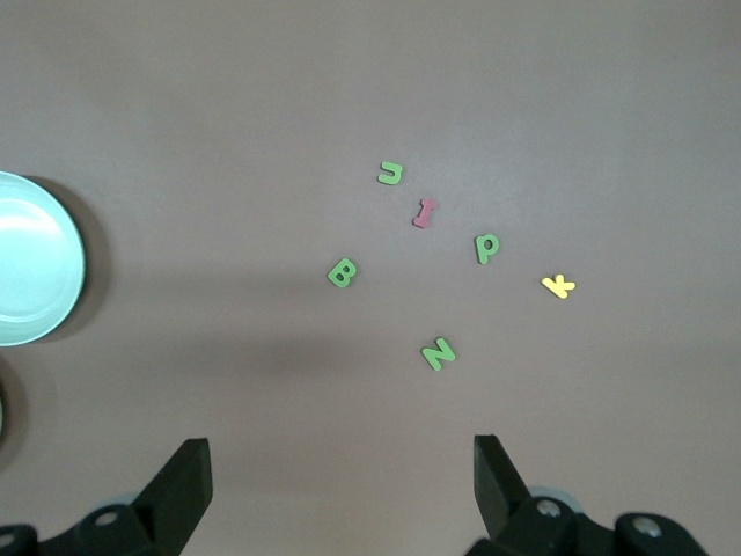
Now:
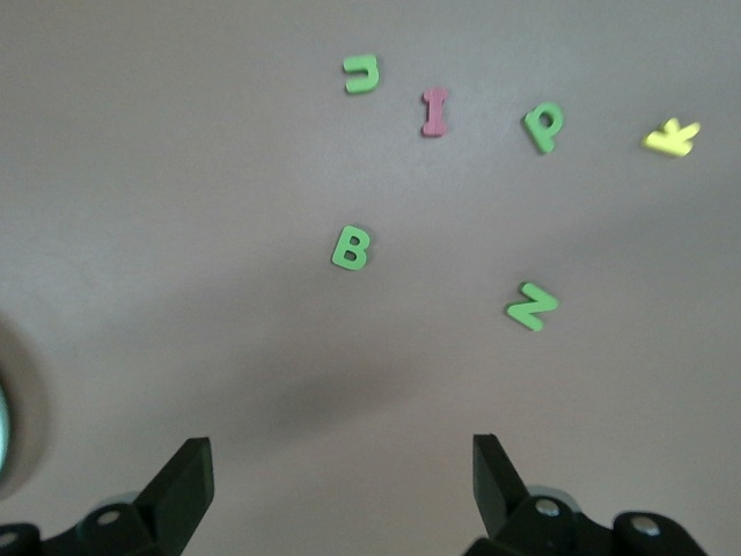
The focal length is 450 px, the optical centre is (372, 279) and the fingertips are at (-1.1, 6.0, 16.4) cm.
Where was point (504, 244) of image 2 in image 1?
[436, 308]
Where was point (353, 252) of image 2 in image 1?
[342, 276]
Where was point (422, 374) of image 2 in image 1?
[354, 370]
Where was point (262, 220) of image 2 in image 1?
[294, 234]
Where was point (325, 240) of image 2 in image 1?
[328, 261]
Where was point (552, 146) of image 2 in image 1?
[487, 261]
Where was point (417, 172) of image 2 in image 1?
[401, 243]
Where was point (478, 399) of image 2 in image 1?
[384, 400]
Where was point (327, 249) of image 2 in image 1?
[327, 267]
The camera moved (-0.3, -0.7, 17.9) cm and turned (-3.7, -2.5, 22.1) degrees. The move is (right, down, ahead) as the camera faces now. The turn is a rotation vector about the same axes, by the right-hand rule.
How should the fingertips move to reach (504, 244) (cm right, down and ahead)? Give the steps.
In image 1: (436, 308)
Lens distortion: small
With the camera's turn undone = (436, 308) rotated by (3.7, 2.5, -22.1) degrees = (456, 250)
Parallax in x = 456 - 504 = -48 px
Pixels from centre = 456 - 372 = 84 px
Depth = (focal length * move right - pixels from centre * move ahead) / parallax = (450 * (-0.3) - 84 * 17.9) / (-48) = (-135 - 1503.6) / (-48) = -1638.6 / (-48) = 34.1 cm
Right of the camera = (x - centre x) * depth / focal length = (504 - 372) * 34.1 / 450 = 10.0 cm
Down from the camera = (y - centre y) * depth / focal length = (244 - 279) * 34.1 / 450 = -2.7 cm
Offset = (right, down, depth) - fingertips = (10.0, -2.7, 34.1) - (-1.1, 6.0, 16.4) = (11.1, -8.7, 17.7) cm
If I closed now, would that point be between the fingertips? no
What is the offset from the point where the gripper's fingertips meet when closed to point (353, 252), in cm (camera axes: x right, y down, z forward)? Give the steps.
In image 1: (342, 276)
Lens distortion: small
With the camera's turn undone = (342, 276) rotated by (3.7, 2.5, -22.1) degrees = (357, 255)
Parallax in x = 357 - 353 = 4 px, too small to triangulate
Estimated depth: about 34.4 cm
Right of the camera = (x - centre x) * depth / focal length = (353 - 372) * 34.4 / 450 = -1.5 cm
Down from the camera = (y - centre y) * depth / focal length = (252 - 279) * 34.4 / 450 = -2.1 cm
Offset = (right, down, depth) - fingertips = (-1.5, -2.1, 34.4) - (-1.1, 6.0, 16.4) = (-0.4, -8.1, 18.0) cm
If I closed now, would that point be between the fingertips? no
